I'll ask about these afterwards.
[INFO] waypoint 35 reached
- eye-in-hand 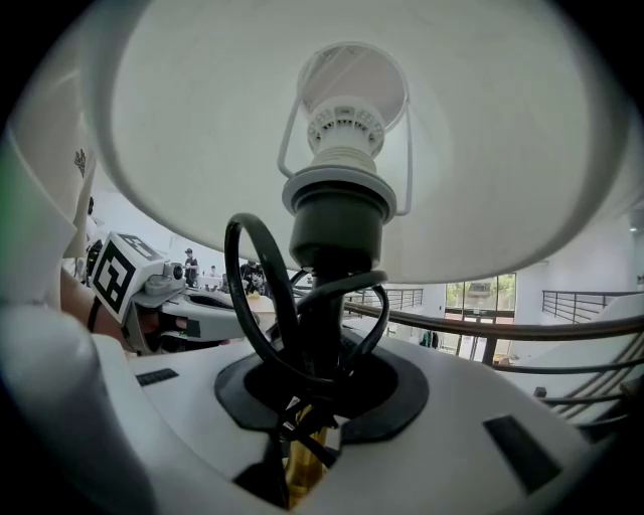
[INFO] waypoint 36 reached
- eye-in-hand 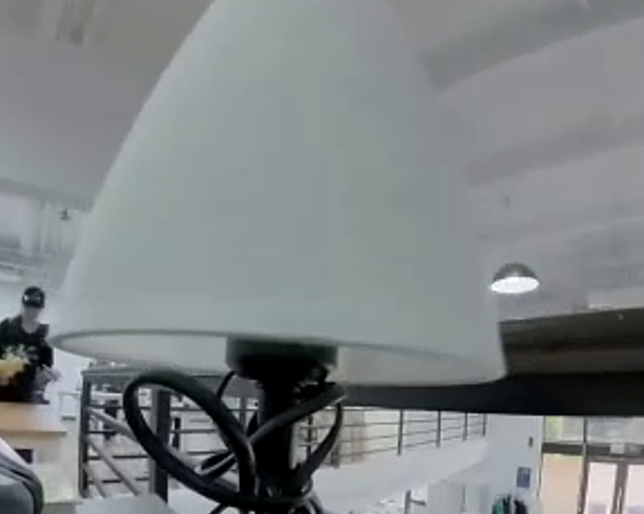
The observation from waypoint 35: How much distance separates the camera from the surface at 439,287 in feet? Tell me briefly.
Maybe 21.8 ft.
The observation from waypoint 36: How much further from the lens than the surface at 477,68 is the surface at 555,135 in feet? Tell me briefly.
Approximately 1.6 ft.
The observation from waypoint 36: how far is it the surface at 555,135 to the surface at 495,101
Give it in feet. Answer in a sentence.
I'd say 2.8 ft.
